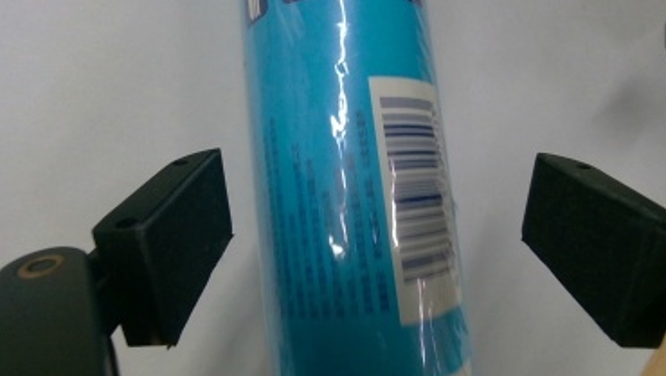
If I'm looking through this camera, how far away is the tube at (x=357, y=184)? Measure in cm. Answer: 9.2 cm
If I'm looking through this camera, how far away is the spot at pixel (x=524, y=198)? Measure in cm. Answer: 14.9 cm
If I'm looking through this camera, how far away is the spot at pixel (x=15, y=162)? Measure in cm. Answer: 14.8 cm
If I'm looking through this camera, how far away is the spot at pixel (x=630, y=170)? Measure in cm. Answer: 15.4 cm
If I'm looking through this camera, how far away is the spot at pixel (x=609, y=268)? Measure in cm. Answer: 7.4 cm
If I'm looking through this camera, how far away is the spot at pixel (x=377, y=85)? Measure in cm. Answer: 9.4 cm
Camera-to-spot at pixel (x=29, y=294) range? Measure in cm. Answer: 6.2 cm
